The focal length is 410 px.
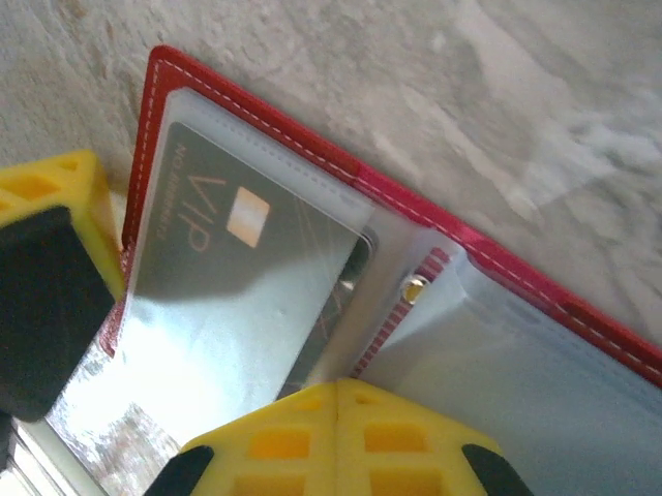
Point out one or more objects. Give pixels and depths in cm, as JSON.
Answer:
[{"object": "grey card", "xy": [228, 300], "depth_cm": 10.6}]

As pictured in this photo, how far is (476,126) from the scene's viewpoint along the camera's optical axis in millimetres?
70

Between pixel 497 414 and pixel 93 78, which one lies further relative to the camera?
pixel 93 78

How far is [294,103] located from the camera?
86 millimetres

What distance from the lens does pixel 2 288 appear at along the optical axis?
3.07 inches

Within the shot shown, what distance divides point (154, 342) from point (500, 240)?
108mm

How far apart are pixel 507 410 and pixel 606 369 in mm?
20

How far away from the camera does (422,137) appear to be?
75mm

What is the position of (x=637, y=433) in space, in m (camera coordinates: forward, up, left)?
(0.070, -0.032, -0.053)

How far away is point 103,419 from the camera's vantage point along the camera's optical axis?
169 mm

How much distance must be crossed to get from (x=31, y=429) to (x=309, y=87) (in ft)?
0.808

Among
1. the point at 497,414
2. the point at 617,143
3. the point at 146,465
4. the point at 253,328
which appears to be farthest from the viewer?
the point at 146,465

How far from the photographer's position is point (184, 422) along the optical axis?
135mm

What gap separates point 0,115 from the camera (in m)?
0.144

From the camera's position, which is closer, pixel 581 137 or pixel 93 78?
pixel 581 137

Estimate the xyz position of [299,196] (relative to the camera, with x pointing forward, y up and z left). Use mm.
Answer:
(87, 11, 7)

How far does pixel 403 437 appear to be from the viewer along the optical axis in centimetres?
7.2

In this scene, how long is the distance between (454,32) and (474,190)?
2.7 cm
